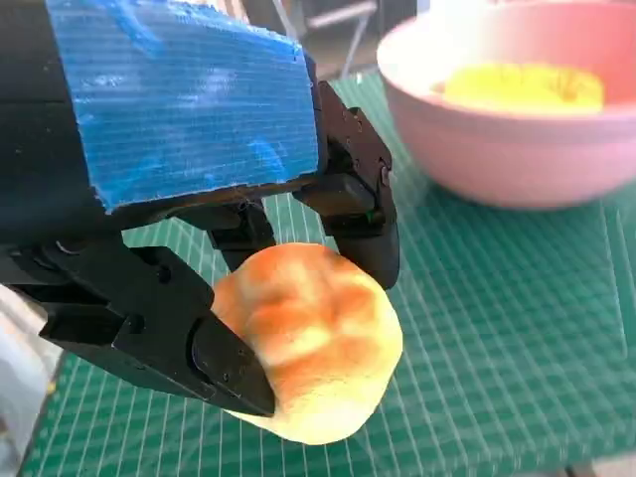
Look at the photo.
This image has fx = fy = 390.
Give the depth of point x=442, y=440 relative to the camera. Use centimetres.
~16.9 cm
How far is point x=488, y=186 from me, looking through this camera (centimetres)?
~21.9 cm
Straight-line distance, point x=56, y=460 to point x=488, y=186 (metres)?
~0.262 m
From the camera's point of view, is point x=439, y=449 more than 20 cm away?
nope
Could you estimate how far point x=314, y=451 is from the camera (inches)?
~6.8 in
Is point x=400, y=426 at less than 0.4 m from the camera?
yep
